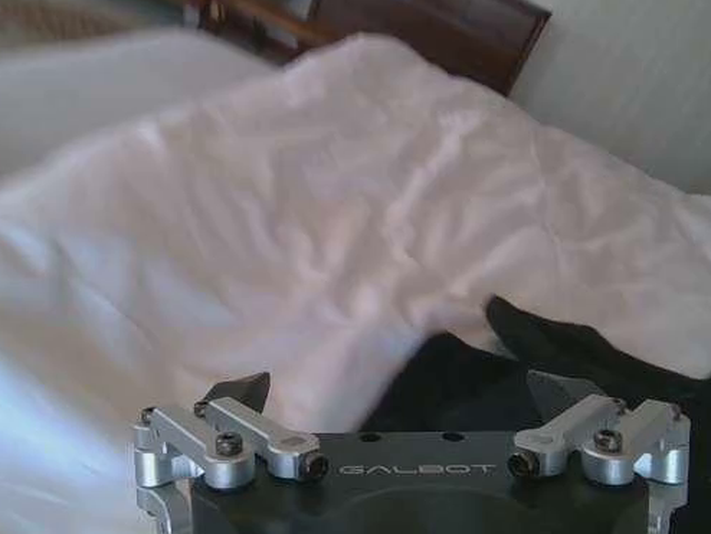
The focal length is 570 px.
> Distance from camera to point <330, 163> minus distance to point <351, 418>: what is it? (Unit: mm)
Point <330, 163> is farther by 310 mm.
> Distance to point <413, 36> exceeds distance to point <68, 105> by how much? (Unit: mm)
Point <413, 36> is farther by 1956 mm.
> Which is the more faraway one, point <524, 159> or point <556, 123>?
That's point <556, 123>.
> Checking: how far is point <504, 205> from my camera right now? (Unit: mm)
I'd say 775 mm.
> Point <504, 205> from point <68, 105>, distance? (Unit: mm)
Just about 699 mm.
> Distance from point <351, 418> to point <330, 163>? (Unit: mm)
Looks like 377 mm.
